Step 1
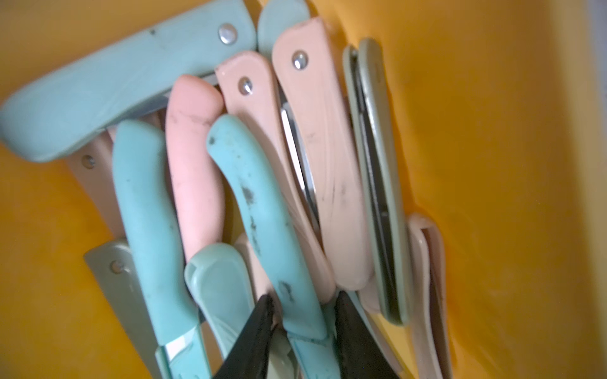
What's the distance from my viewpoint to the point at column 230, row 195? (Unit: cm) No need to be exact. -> 9 cm
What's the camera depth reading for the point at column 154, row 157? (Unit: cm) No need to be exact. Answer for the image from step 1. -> 8 cm
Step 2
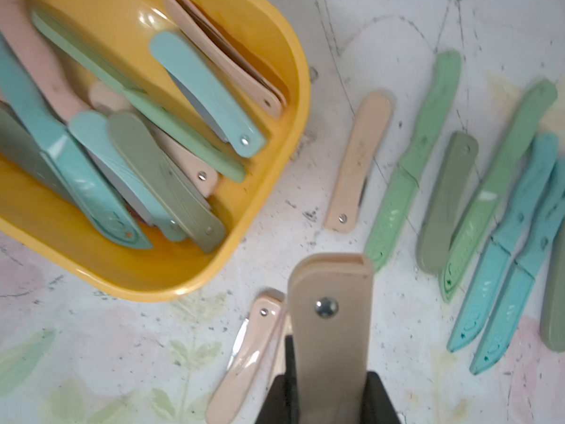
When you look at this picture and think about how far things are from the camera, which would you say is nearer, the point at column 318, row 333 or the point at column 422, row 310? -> the point at column 318, row 333
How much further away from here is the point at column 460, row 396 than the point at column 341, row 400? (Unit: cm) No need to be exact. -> 16 cm
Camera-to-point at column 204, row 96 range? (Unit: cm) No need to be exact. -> 22 cm
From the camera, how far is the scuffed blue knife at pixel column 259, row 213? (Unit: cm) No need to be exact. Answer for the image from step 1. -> 8 cm
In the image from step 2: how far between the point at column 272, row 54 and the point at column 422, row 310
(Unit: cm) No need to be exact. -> 20 cm
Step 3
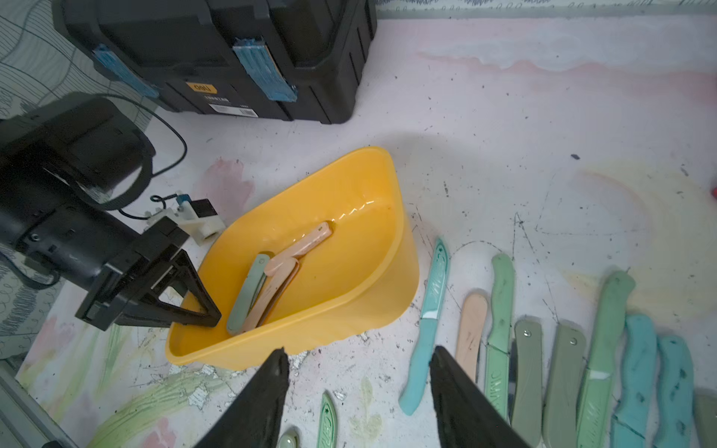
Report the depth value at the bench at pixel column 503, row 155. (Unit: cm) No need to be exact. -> 30 cm
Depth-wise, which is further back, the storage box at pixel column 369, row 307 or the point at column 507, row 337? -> the point at column 507, row 337
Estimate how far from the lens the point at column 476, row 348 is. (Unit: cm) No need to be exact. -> 24 cm
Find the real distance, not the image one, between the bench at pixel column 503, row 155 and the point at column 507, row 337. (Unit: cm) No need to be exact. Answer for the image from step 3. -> 19 cm
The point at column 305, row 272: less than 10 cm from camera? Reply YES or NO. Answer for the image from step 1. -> YES
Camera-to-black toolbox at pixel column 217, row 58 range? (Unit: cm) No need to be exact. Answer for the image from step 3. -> 30 cm
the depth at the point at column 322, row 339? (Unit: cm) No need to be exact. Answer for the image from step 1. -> 9 cm
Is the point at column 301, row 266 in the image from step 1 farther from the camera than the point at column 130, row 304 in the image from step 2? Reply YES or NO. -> NO
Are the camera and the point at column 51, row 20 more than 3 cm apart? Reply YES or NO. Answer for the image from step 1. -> YES
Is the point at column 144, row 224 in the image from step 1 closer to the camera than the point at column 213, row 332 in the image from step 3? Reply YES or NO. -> YES
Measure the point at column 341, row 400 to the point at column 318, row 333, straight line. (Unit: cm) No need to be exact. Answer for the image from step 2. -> 2 cm
